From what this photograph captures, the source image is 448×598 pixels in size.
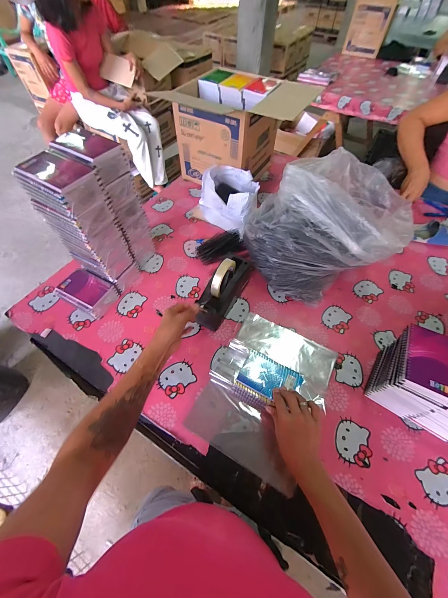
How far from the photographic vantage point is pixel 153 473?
1.229 m

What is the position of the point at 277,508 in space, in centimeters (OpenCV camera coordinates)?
(10.3, 40.5, 46.8)

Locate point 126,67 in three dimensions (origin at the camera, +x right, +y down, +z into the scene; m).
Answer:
(-0.676, -1.613, 1.686)

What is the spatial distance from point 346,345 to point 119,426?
1.834ft

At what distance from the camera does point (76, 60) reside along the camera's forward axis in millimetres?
1463

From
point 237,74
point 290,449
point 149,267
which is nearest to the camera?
point 290,449

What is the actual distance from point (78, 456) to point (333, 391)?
1.719ft

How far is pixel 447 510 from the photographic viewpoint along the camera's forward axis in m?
0.468

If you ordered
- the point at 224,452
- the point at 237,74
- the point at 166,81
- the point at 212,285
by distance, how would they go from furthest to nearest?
the point at 166,81, the point at 237,74, the point at 212,285, the point at 224,452

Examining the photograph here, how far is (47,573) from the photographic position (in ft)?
0.613

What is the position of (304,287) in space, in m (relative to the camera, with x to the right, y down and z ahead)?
(0.227, -0.031, 0.686)

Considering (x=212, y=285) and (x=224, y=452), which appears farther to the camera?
(x=212, y=285)

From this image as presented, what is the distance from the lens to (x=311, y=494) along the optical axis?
0.395 metres

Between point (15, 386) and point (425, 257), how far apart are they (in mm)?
2012

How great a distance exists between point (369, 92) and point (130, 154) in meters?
1.780

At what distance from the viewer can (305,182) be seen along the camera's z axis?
579 mm

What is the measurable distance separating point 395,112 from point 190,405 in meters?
2.148

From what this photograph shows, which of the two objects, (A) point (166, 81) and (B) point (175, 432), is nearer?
(B) point (175, 432)

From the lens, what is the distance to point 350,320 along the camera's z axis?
683 millimetres

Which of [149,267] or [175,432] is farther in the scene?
[149,267]

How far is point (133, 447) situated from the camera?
127.2cm

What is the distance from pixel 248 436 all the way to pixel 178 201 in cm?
85.8

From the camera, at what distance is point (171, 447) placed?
51.6 centimetres
